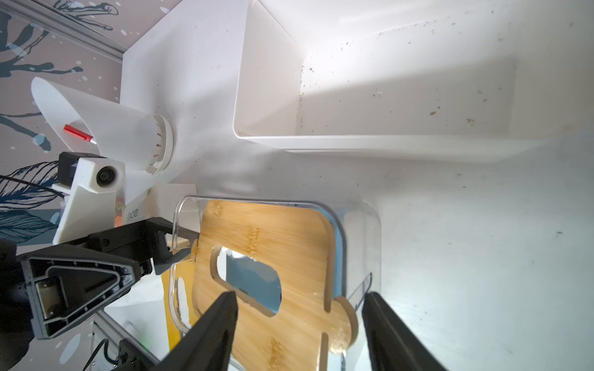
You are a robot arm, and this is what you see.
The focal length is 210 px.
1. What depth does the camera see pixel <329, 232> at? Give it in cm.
12.6cm
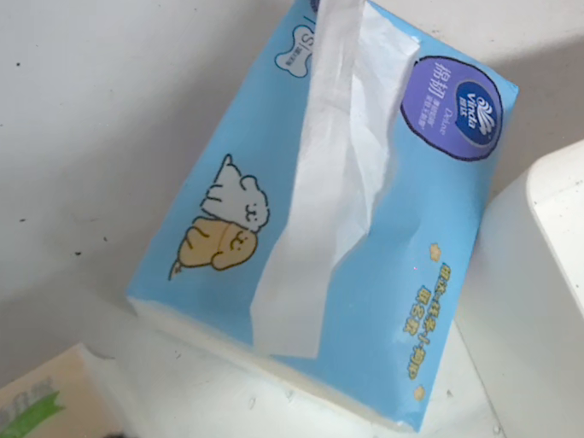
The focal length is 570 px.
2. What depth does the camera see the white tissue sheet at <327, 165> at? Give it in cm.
16.6cm
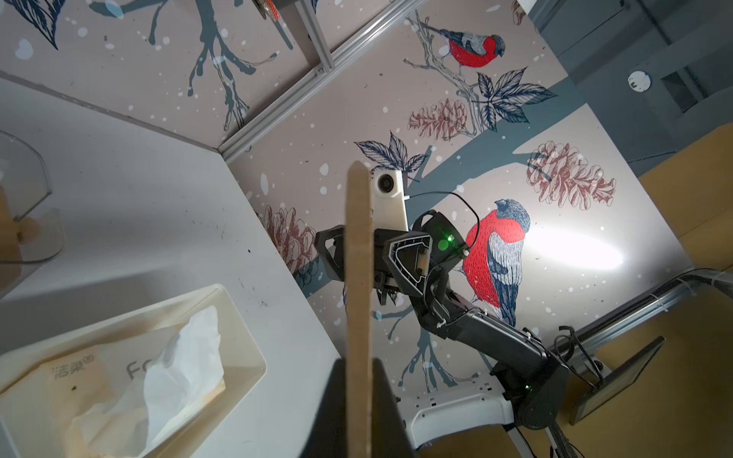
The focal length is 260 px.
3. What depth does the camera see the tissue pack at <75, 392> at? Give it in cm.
19.6cm
